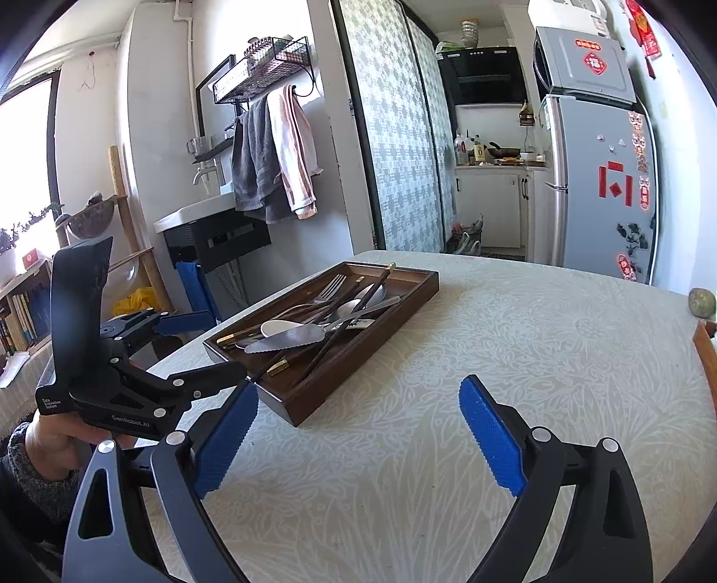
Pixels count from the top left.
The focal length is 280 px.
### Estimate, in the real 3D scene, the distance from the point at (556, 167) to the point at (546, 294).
about 23.4 inches

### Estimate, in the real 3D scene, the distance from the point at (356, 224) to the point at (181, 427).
about 30.8 inches

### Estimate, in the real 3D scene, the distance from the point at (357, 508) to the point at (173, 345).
about 47.8 inches

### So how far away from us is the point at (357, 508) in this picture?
about 5.3 inches

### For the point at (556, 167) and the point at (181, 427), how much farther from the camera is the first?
about 15.3 inches

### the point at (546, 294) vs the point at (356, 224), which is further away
the point at (356, 224)

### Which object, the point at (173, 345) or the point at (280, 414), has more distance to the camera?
the point at (173, 345)

